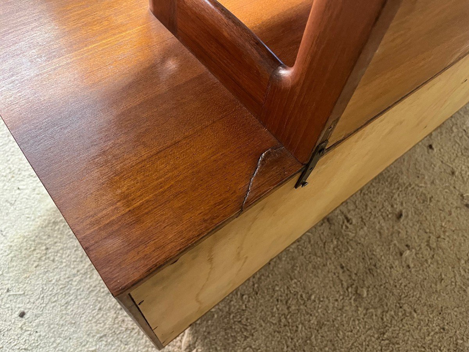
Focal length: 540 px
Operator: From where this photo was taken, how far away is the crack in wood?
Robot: 41.4 cm.
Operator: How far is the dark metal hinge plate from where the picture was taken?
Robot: 42.6 cm.
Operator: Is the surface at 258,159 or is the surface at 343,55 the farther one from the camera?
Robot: The surface at 258,159.
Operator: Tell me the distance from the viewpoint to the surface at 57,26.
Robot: 47.9 cm.
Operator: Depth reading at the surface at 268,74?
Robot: 39.8 cm.
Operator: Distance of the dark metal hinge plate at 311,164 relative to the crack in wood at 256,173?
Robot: 4.6 cm.
